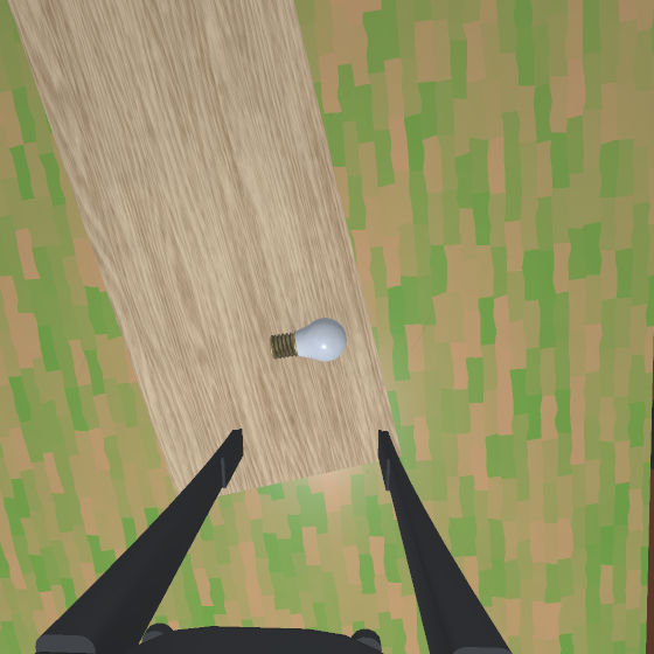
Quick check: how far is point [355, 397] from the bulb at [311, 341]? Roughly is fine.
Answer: 9 cm.
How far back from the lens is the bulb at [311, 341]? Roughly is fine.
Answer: 31 cm.
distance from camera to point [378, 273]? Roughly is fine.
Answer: 34 cm.
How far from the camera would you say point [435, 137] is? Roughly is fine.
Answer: 32 cm.
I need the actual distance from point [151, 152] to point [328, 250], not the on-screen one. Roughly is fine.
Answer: 21 cm.
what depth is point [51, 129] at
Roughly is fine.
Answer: 33 cm.
